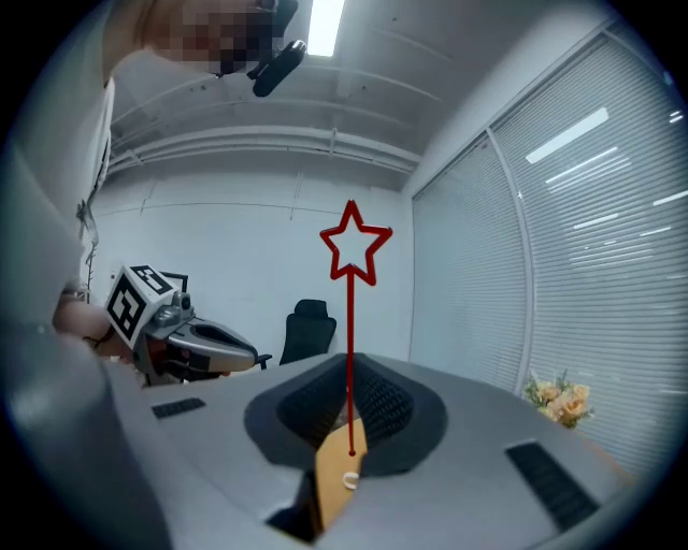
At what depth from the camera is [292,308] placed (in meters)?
1.632

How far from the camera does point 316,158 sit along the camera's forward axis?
6.223 feet

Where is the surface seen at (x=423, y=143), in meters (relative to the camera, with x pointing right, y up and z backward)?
(0.874, 1.494, -1.472)

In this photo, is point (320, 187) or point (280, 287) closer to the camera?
point (280, 287)

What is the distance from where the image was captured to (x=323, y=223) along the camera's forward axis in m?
1.798

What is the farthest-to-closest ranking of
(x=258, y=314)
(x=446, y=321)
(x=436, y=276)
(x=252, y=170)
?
(x=252, y=170) > (x=258, y=314) > (x=436, y=276) > (x=446, y=321)

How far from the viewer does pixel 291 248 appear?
67.17 inches

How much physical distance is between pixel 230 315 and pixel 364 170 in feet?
8.015

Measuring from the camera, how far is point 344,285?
1746mm

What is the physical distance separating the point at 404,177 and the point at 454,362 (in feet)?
7.005

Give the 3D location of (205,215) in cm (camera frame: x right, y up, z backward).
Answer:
(-173.2, 71.3, -156.6)

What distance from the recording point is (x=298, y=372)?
0.077 meters

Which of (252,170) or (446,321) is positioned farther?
(252,170)

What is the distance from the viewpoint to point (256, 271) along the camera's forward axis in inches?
63.56

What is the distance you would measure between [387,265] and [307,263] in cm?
89.1

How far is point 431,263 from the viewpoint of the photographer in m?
1.388

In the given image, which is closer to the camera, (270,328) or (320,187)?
(270,328)

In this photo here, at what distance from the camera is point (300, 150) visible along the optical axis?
1.505m

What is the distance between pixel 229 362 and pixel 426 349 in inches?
61.73

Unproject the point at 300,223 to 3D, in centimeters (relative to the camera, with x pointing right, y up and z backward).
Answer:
(-52.3, 55.8, -175.5)

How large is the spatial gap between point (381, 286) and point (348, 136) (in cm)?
161.3

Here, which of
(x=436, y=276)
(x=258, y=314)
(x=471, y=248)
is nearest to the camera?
(x=471, y=248)

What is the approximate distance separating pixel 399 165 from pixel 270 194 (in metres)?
1.570
